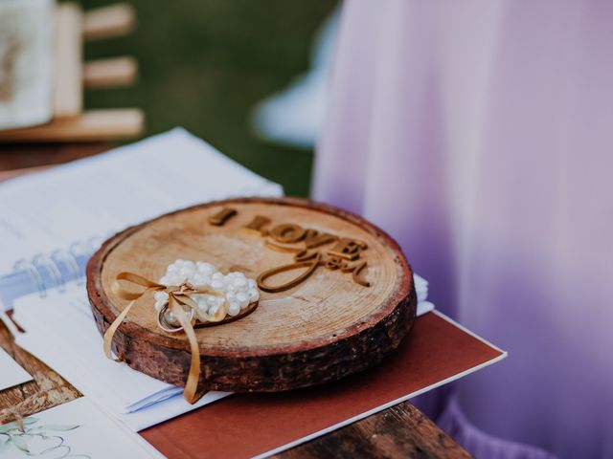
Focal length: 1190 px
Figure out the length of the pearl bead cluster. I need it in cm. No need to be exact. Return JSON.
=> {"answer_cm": 6}
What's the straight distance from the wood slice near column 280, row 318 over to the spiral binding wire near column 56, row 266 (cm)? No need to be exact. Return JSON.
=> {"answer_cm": 19}
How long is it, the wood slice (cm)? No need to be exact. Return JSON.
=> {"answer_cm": 19}
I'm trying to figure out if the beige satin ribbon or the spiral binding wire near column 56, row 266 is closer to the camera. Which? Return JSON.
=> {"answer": "beige satin ribbon"}
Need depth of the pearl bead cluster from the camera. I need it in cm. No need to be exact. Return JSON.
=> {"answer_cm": 67}
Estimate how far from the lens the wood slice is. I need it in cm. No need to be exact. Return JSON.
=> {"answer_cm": 67}
